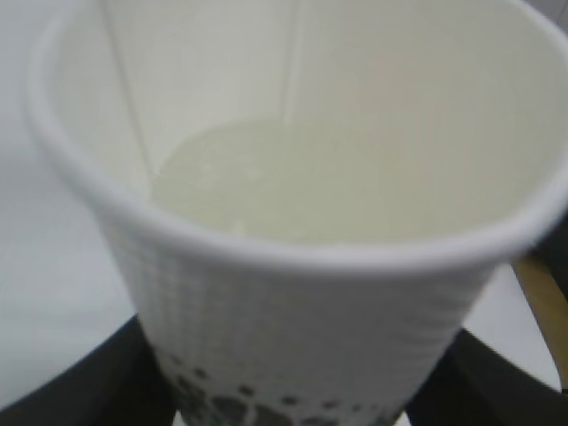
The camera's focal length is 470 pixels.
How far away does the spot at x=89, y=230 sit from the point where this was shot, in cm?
Maybe 26.2 cm.
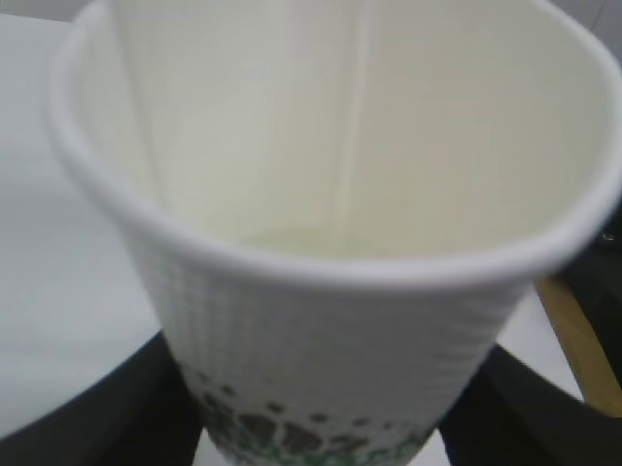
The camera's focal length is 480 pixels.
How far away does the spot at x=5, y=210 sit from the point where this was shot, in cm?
Maybe 28.6 cm.
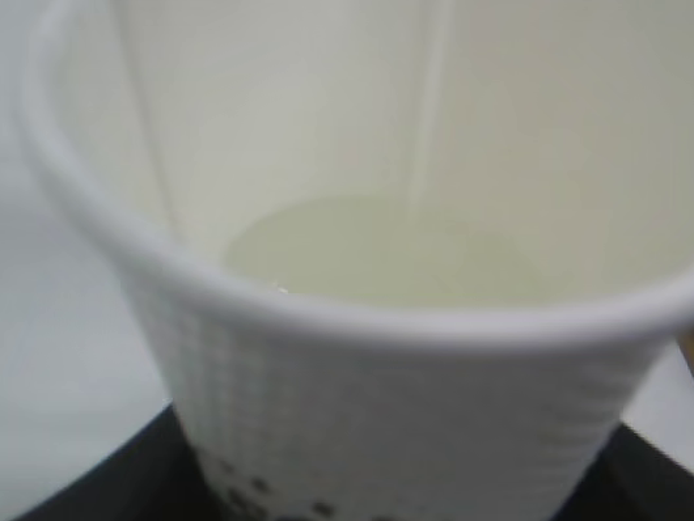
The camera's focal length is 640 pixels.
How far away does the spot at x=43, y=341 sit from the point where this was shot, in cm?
Maybe 25.0 cm.
